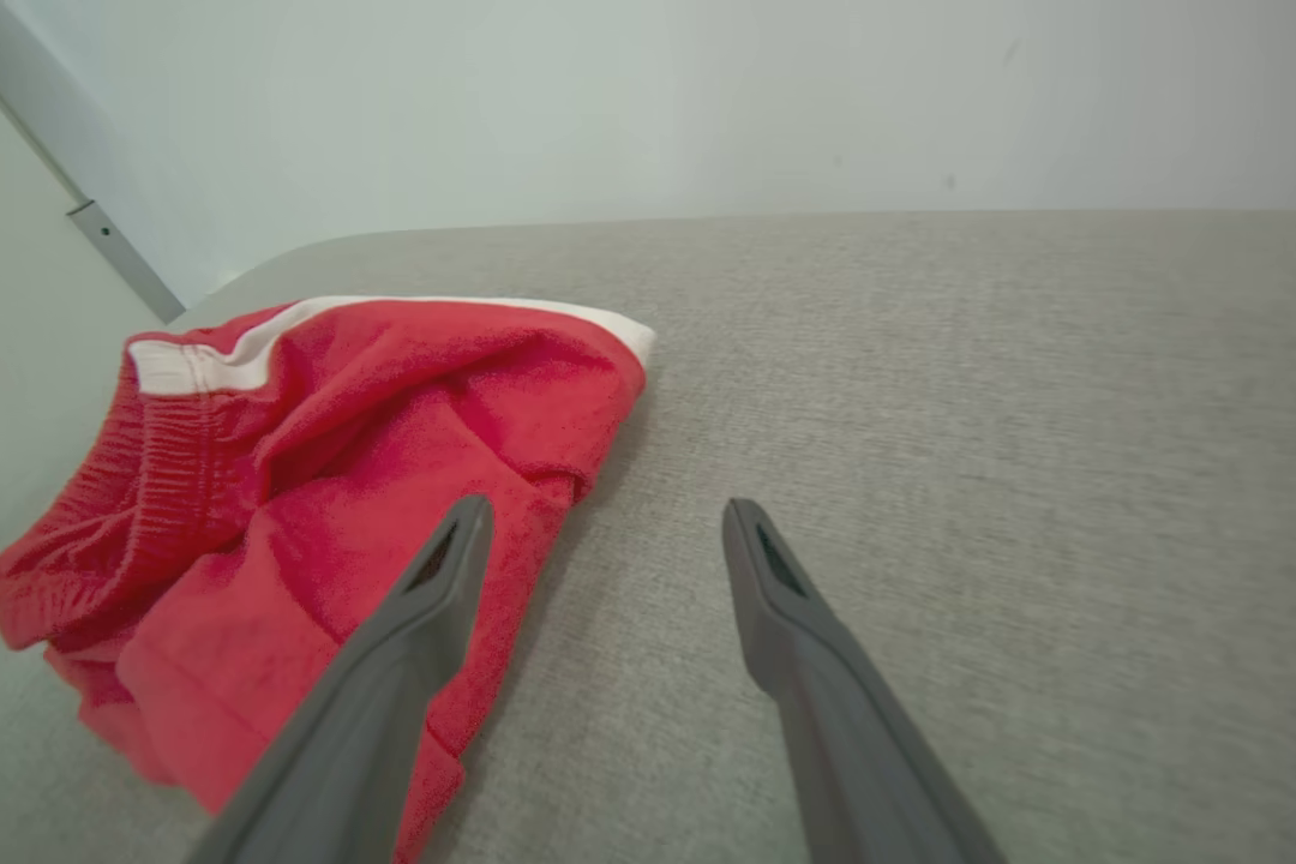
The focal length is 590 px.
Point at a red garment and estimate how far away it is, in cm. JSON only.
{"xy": [312, 421], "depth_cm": 15.6}
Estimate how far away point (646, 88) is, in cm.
52.5
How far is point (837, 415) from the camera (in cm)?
17.4
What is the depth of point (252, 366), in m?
0.170
